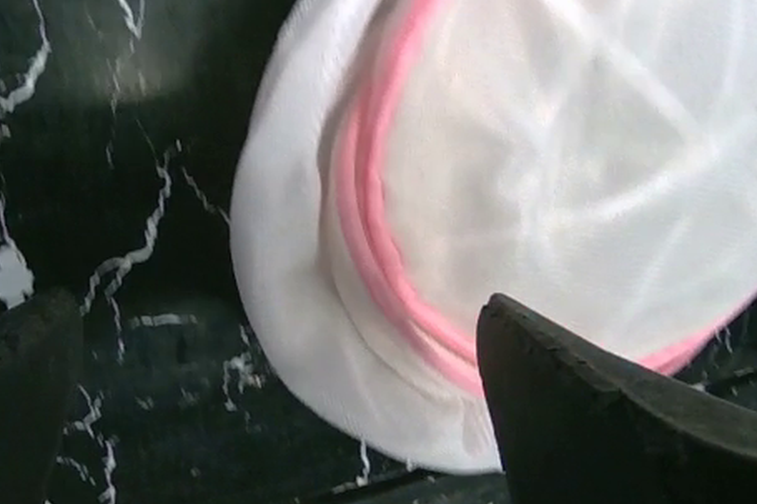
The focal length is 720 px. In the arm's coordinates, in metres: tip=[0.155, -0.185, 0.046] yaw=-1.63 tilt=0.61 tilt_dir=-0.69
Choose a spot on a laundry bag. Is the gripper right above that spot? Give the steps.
Laundry bag: pixel (563, 84)
Where the gripper would land: (273, 301)
Gap right in the image ≈ 0.058 m
Gap up in the image ≈ 0.043 m
Image right, in the arm's axes = (cos(yaw), sin(yaw)) = (cos(-1.63), sin(-1.63)) = (-0.059, -0.998)
Image up, in the arm's axes = (-sin(yaw), cos(yaw)) = (0.998, -0.059)
Move = gap right × image right + gap up × image up = 0.058 × (-0.059, -0.998) + 0.043 × (0.998, -0.059) = (0.039, -0.060) m
Target = tip + move = (0.155, -0.185) + (0.039, -0.060) = (0.194, -0.245) m
Distance to move = √(0.039² + (-0.060)²) = 0.072 m
Lined up (within 0.02 m)? 0.072 ≥ 0.02, so no
